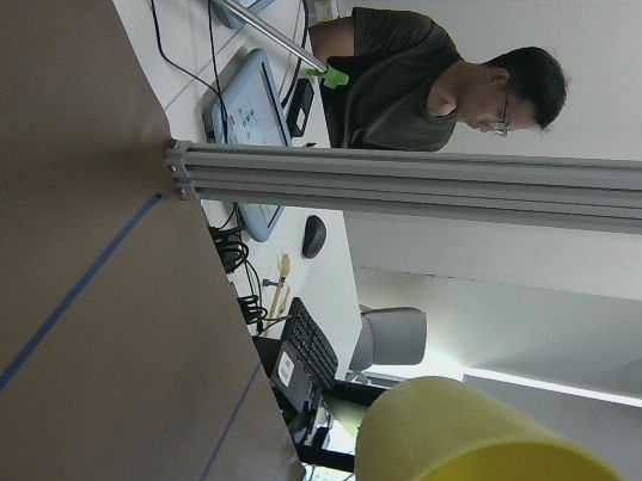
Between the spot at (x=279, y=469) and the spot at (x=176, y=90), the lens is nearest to the spot at (x=176, y=90).
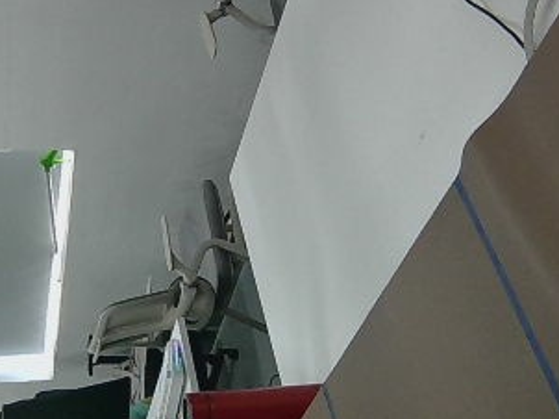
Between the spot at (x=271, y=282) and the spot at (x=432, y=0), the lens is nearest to the spot at (x=432, y=0).
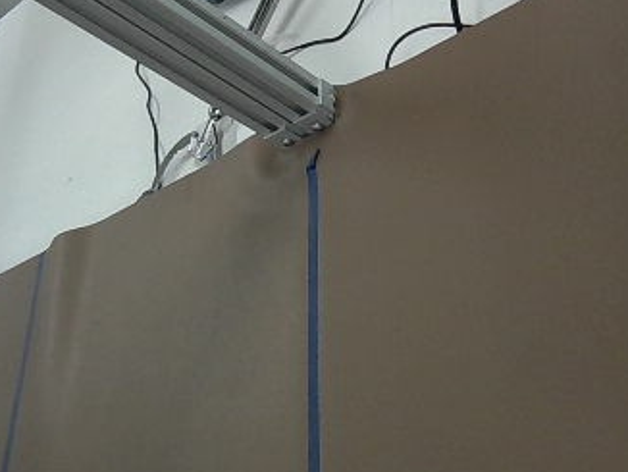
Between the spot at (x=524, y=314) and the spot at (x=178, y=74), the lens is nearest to the spot at (x=524, y=314).
